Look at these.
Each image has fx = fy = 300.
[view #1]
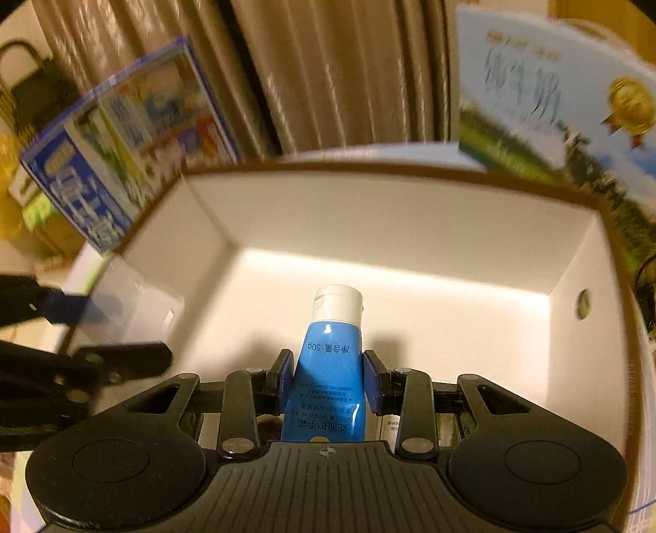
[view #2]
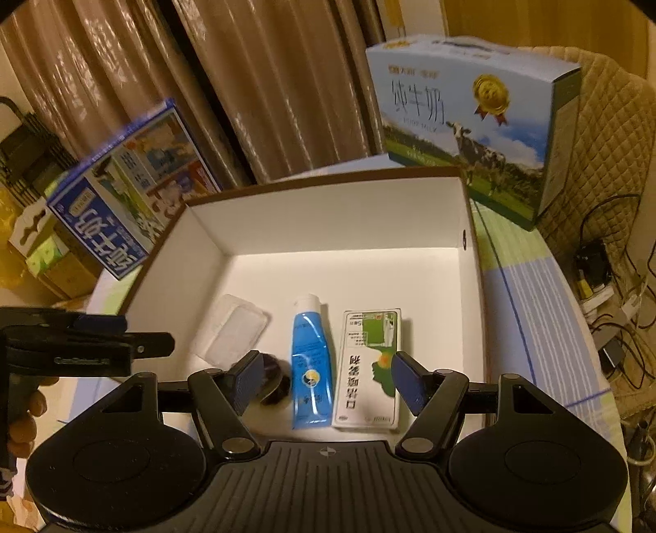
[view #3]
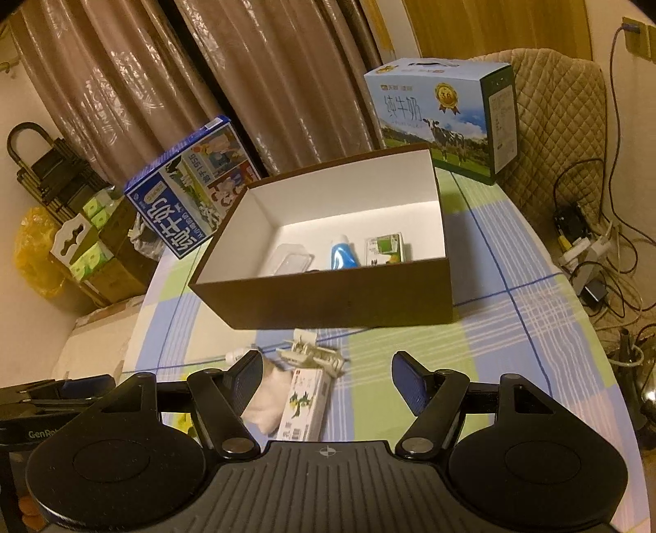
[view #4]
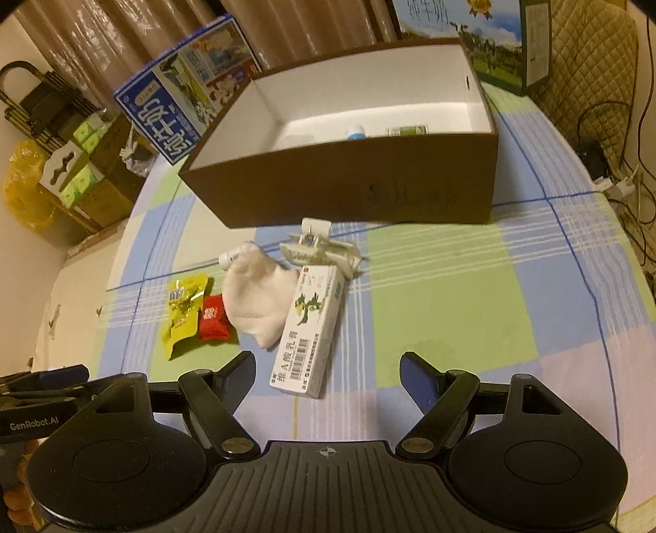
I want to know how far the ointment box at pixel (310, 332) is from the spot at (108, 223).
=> 1378 mm
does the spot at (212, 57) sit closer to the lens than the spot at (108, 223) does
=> yep
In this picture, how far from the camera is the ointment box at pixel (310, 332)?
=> 274 mm
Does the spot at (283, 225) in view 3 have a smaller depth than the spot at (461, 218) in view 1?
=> nope
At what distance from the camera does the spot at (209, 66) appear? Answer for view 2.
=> 1003 mm
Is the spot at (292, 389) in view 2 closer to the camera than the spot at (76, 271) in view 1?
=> yep
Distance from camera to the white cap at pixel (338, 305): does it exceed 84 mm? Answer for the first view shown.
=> yep
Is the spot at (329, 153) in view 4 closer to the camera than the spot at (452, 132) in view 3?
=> yep
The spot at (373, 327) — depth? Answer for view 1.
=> 248 mm
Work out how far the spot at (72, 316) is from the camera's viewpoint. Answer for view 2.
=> 199 mm
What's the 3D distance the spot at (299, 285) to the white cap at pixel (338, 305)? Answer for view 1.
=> 143 mm
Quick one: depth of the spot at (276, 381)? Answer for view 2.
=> 286 mm
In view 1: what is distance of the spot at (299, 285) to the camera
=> 287 mm
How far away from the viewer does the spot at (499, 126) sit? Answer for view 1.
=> 267 mm
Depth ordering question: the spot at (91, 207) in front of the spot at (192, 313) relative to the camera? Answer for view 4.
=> nope
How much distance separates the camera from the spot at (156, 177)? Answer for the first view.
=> 356 mm
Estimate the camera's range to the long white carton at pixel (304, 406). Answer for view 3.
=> 332 mm
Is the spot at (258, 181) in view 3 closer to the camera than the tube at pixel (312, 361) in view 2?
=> nope
